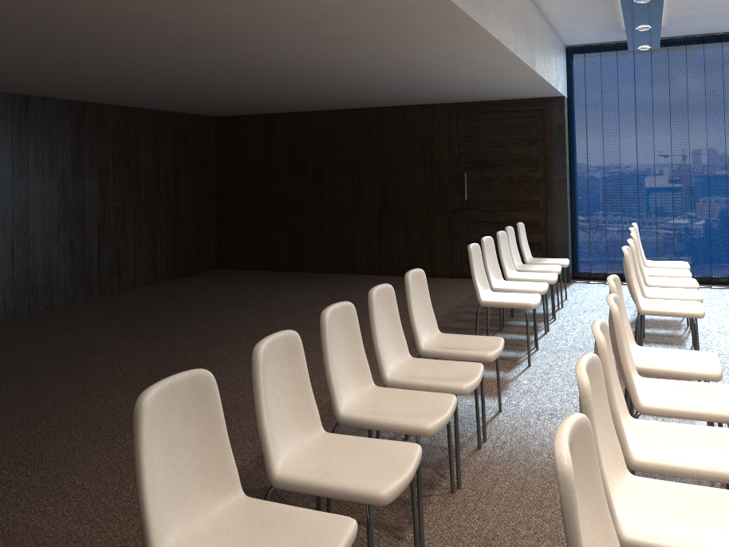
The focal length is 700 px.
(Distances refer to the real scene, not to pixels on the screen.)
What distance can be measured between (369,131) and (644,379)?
7.14 metres

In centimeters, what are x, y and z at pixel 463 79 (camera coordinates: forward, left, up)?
(710, -103, 201)

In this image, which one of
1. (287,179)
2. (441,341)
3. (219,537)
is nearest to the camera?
(219,537)

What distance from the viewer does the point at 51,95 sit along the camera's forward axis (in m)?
7.70

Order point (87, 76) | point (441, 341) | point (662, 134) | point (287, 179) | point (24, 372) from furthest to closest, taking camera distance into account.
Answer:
1. point (287, 179)
2. point (662, 134)
3. point (87, 76)
4. point (24, 372)
5. point (441, 341)

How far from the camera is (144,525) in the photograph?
2.02 m

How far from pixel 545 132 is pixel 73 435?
22.9 feet

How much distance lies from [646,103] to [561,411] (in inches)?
228

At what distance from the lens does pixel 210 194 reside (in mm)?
11047

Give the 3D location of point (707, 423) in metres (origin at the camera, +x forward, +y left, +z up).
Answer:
(4.13, -1.92, -0.82)

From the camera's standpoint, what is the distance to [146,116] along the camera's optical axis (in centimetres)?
948

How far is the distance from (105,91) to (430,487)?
5.84 m

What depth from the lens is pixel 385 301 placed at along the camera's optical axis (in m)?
3.89

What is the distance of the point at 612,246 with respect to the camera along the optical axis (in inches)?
366

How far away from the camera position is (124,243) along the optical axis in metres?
9.29

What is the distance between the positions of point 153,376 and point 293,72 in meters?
2.94

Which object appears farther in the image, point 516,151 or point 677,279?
point 516,151

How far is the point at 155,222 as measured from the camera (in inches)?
387

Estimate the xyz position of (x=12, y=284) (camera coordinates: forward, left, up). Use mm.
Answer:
(7703, 3842, -113)

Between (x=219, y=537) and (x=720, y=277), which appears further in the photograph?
(x=720, y=277)

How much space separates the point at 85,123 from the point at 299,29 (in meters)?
5.08

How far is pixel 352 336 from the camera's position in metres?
3.44
